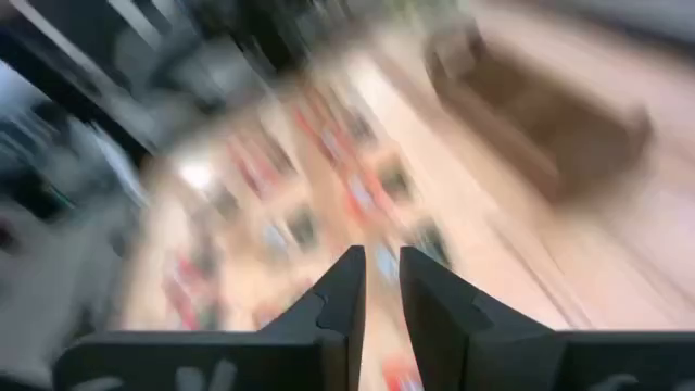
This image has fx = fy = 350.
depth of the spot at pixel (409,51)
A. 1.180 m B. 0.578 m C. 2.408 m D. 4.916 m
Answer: B
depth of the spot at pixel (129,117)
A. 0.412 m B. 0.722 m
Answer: B
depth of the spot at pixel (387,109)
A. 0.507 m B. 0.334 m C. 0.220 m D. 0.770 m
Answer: A
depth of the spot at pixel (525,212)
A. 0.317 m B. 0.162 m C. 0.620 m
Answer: A
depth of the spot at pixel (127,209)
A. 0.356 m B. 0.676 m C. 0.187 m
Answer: B
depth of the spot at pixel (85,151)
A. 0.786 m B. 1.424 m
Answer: A
